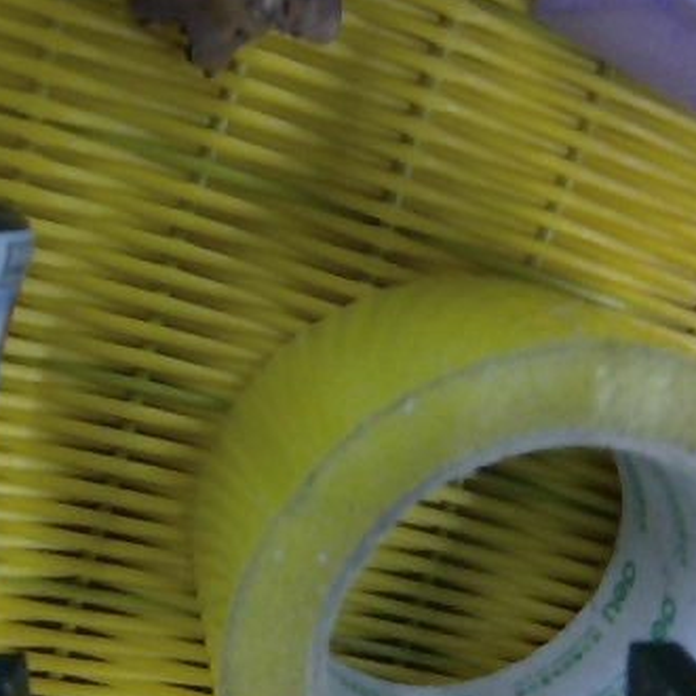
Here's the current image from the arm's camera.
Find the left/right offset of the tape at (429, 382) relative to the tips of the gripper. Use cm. Right by 1.6cm
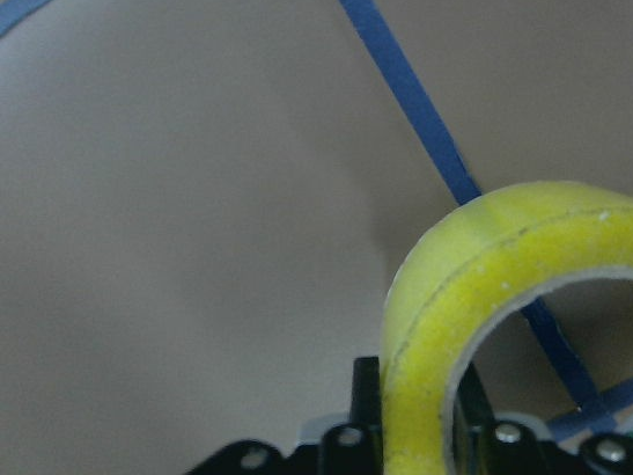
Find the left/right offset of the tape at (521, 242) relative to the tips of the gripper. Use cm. Right by 2.4cm
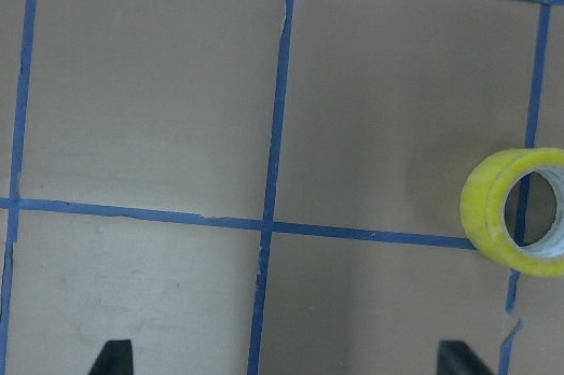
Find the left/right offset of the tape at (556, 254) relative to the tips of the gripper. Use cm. Right by 26.3cm
